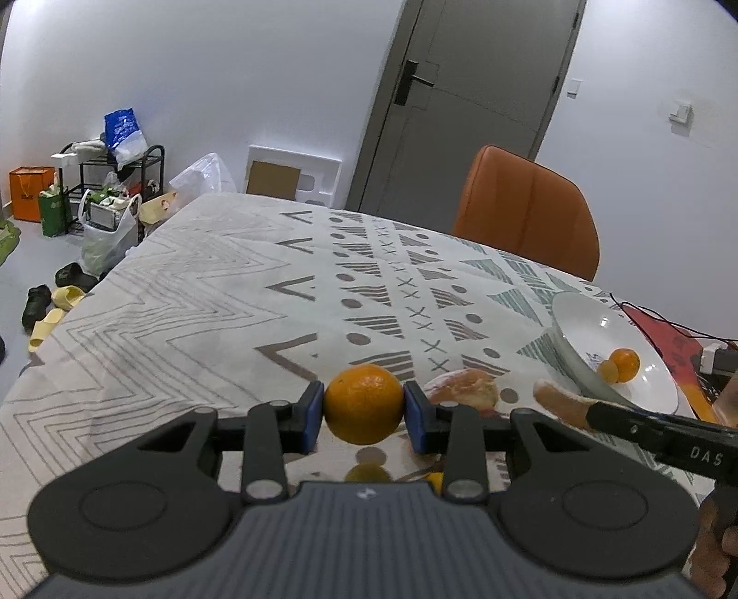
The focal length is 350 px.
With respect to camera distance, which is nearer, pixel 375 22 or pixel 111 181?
pixel 375 22

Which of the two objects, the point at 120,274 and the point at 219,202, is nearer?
the point at 120,274

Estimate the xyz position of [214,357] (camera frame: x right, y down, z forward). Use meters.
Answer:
(-0.098, 0.032, 0.207)

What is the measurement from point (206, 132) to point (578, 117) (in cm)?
178.1

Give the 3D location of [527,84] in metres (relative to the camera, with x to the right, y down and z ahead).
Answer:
(0.808, -1.118, 1.310)

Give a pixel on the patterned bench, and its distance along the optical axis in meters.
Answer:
(208, 295), 0.254 meters

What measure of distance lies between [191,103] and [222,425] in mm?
1760

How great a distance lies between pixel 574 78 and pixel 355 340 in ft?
5.965

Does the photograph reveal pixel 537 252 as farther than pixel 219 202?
Yes

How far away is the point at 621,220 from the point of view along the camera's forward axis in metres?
0.979

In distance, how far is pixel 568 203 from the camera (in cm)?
75.2

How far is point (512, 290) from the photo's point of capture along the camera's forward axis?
410mm

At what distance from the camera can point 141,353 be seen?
18.9cm

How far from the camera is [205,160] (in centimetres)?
132.1

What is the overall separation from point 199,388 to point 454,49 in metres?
1.701

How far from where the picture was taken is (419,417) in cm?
10.9

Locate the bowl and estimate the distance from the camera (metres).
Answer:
[572,314], 0.364 metres

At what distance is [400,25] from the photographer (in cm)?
114.8

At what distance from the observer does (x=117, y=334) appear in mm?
194
